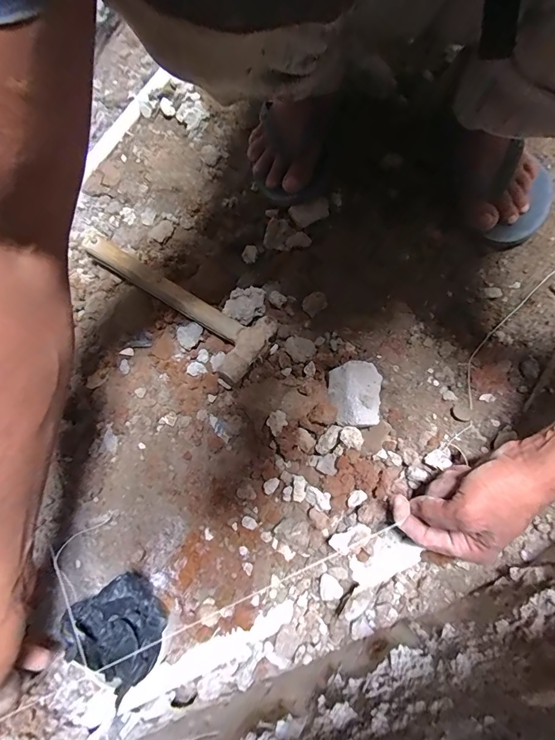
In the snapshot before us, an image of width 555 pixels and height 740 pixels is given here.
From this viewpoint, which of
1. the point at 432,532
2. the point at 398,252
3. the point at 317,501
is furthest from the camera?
the point at 398,252

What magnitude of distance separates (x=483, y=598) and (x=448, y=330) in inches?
11.69

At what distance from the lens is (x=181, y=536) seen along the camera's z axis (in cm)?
44.1

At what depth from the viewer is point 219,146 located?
1.898ft

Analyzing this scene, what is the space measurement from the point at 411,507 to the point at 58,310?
34.7cm

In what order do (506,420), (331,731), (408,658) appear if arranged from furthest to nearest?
1. (506,420)
2. (408,658)
3. (331,731)

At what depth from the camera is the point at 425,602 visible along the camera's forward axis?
36.2 centimetres

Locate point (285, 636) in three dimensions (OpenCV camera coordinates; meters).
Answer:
(0.008, 0.263, 0.377)

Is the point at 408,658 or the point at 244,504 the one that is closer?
the point at 408,658

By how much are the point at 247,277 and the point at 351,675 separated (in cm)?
43.9

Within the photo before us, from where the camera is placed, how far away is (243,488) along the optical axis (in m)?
0.419

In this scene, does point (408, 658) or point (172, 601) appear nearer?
point (408, 658)

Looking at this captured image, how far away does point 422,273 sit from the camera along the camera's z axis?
515mm

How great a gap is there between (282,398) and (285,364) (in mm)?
49

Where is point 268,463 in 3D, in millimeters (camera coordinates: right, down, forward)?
(-10, 103, 421)

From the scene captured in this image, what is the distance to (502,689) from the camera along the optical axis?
228mm

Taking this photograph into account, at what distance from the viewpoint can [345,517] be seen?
393mm

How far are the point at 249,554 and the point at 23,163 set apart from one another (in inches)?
14.90

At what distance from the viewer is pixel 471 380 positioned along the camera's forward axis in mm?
463

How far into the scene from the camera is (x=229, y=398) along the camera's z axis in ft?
1.482

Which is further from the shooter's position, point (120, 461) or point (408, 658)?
point (120, 461)

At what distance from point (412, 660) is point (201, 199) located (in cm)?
58.3

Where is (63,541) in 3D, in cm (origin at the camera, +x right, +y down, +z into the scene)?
(-24.4, 19.5, 43.3)
